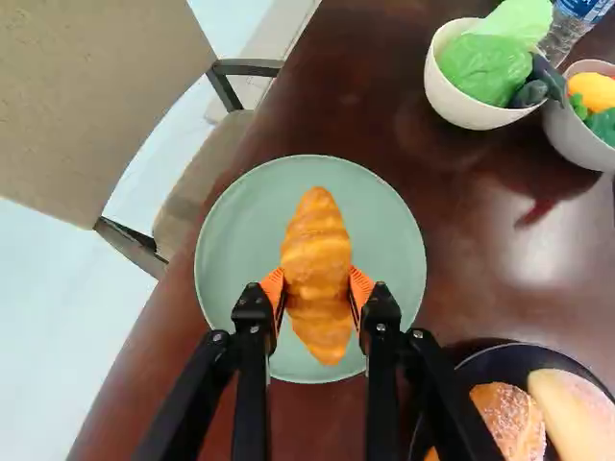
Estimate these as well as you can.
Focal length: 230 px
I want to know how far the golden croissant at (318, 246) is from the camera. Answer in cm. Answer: 17.0
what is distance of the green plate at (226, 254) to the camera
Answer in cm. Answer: 26.7
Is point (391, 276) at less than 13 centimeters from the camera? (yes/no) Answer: No
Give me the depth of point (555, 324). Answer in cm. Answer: 26.4
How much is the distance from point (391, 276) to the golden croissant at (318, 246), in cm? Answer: 13.2
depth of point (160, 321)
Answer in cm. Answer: 25.0
